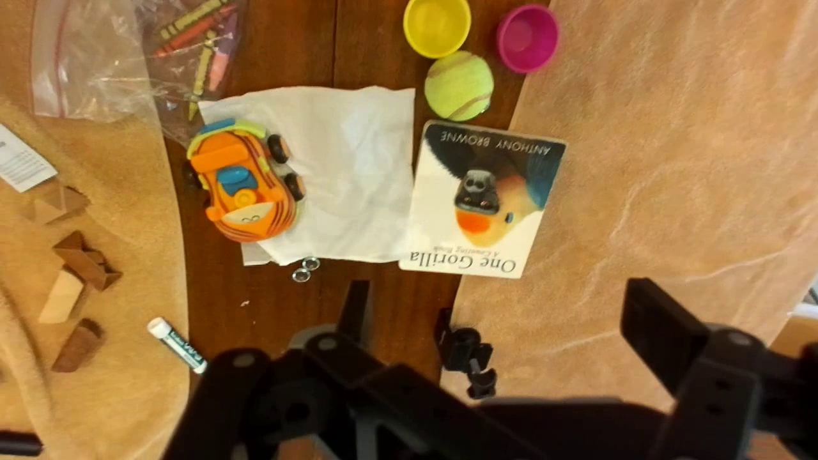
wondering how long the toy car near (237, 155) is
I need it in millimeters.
~121 millimeters

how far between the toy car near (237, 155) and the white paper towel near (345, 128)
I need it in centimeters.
~10.9 centimeters

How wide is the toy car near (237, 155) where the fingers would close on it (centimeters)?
~8.1 centimeters

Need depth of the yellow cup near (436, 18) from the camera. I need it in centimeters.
~42.9 centimeters

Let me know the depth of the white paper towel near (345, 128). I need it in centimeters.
~47.4 centimeters

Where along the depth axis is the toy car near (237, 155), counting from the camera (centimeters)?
~42.7 centimeters

